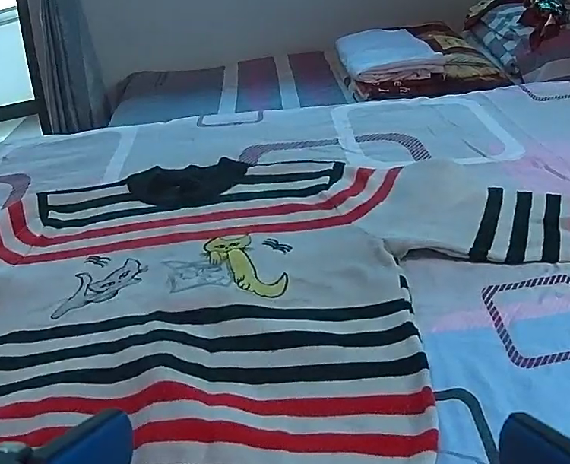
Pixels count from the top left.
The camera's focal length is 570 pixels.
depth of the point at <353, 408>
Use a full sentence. Seen from the camera, the point at <353, 408> lies at a depth of 391 millimetres.
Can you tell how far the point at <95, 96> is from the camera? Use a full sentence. The point at <95, 96> appears at a camera distance of 2162 millimetres.
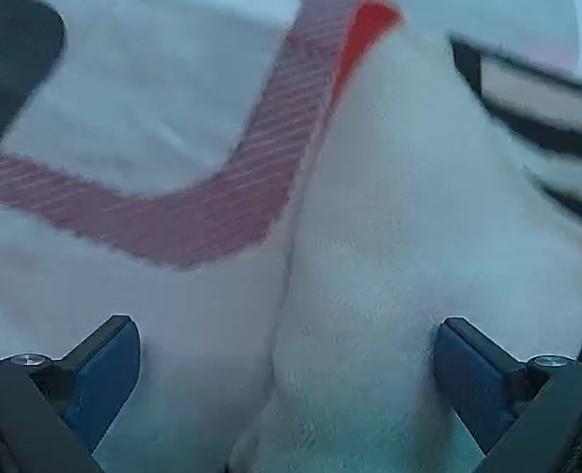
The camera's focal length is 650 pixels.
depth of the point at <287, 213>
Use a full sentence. Seen from the camera, the point at <287, 213> lies at a depth of 207 millimetres.
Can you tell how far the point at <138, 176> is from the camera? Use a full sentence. The point at <138, 176> appears at a camera distance of 205 millimetres.
